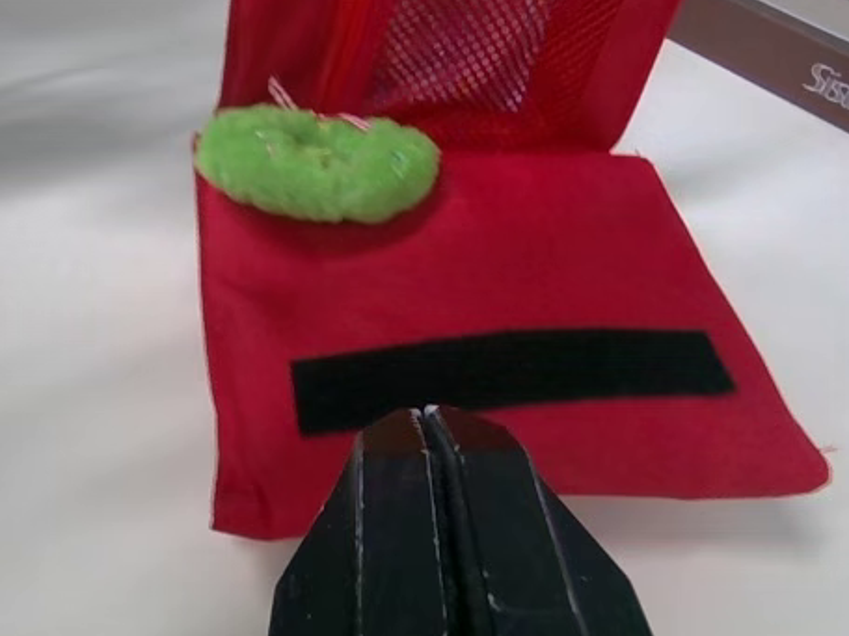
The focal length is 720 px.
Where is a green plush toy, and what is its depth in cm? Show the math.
Position in the image: (287, 162)
Endpoints: (198, 152), (435, 180)
Span in the image = sqrt((435 - 198)**2 + (180 - 152)**2) = 239 px
Real span ~ 7.9 cm
Distance = focal length * real span / span in the image = 720 * 7.9 / 239 = 23.8 cm
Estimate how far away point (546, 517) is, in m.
0.069
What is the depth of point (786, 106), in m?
0.412
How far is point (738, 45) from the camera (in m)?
0.421
